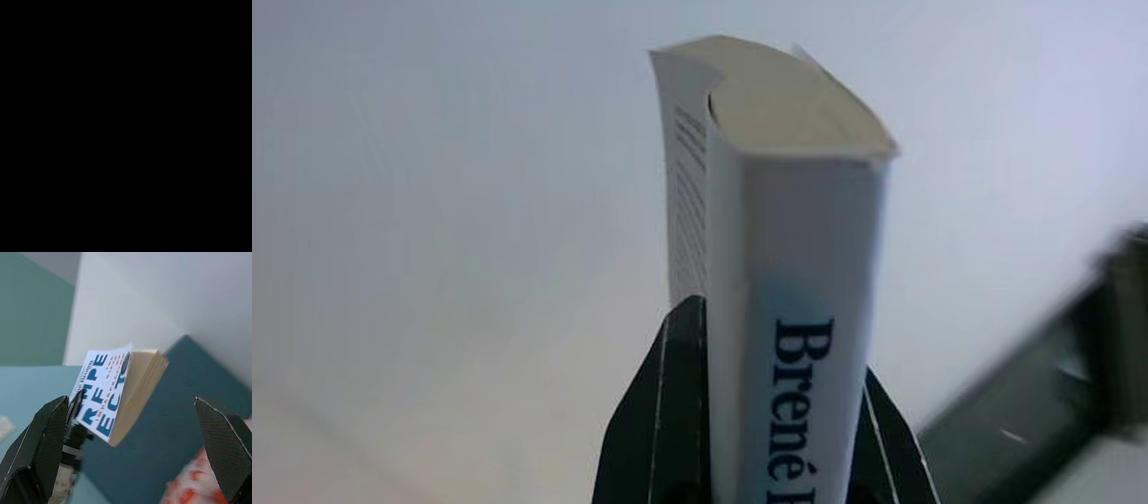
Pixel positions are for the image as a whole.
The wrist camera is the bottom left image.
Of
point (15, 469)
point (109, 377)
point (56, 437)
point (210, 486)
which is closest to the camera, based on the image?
point (15, 469)

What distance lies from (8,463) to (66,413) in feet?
0.14

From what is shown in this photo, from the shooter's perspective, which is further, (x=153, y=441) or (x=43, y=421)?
(x=153, y=441)

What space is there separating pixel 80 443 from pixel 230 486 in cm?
33.5

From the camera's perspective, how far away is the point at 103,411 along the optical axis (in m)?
0.33

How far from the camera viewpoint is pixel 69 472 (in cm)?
36.9

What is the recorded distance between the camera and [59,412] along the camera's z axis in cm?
9.5

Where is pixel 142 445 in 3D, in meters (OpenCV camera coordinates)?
(0.071, 0.292, 0.924)

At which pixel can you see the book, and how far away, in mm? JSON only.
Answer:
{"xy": [115, 391], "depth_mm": 327}

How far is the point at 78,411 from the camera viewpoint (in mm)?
379

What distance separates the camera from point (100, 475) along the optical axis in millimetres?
869

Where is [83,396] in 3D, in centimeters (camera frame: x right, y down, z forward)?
(-8.1, 3.5, 39.7)

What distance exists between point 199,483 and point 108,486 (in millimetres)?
352

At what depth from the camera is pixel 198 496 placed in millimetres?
724

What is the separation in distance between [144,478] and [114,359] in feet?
2.27

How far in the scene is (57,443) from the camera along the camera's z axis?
8.9 cm

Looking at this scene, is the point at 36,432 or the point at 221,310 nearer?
the point at 36,432

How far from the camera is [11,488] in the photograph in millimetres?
61
